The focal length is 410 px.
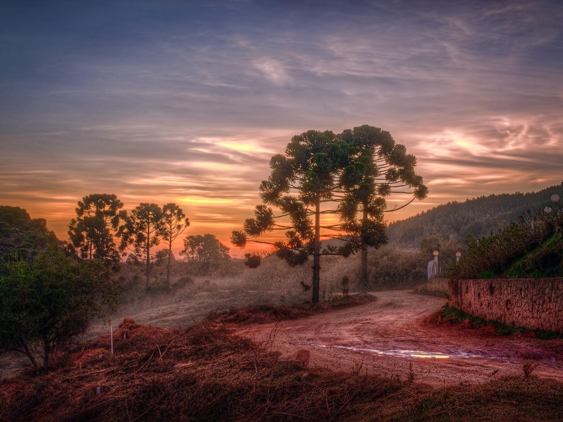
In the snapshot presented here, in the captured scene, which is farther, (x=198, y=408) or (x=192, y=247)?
(x=192, y=247)

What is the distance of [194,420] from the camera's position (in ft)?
20.4

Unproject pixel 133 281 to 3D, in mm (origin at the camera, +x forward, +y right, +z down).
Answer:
(39260, -14264, 6843)

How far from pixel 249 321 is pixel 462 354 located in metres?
7.76

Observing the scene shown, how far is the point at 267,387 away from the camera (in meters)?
6.36

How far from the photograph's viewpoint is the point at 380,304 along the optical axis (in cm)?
1774

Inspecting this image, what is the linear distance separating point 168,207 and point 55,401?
30.0 metres

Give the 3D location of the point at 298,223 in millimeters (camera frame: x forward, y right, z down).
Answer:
(20355, 859, 643)

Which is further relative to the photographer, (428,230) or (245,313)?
(428,230)

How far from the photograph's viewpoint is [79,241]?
37438 mm

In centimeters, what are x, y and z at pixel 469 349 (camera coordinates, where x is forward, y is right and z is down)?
(840, 390, 286)

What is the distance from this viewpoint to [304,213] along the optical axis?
20369 mm

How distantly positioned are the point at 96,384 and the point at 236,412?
3.27 metres

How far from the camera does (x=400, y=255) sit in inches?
1295

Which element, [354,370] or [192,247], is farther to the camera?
[192,247]

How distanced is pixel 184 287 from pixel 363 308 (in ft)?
72.6

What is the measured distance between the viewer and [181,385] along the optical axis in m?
7.03

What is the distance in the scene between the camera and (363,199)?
20.1 meters

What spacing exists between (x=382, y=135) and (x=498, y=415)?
829 inches

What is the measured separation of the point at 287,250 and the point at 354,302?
14.2 feet

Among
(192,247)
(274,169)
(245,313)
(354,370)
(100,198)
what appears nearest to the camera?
(354,370)

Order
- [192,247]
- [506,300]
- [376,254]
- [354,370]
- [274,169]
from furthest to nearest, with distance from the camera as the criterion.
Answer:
[192,247] > [376,254] > [274,169] > [506,300] > [354,370]

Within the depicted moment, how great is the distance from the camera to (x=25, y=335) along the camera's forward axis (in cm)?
970
